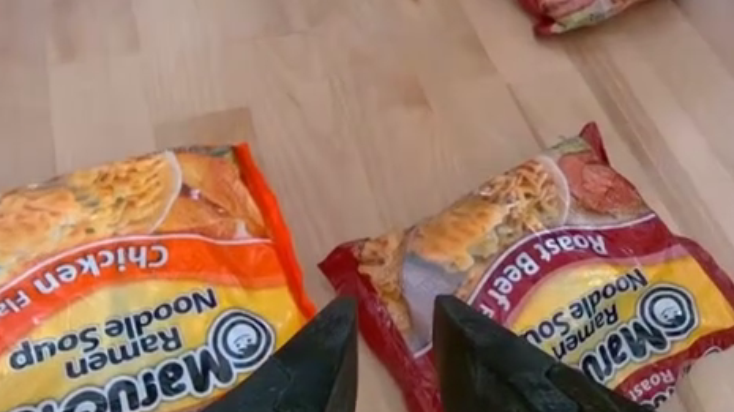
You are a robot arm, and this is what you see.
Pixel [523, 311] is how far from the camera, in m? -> Approximately 0.186 m
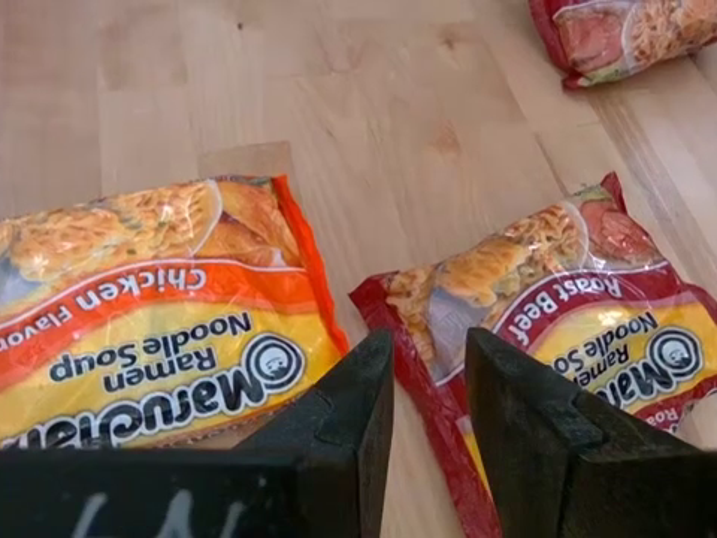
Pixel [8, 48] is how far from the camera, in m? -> Approximately 0.280 m
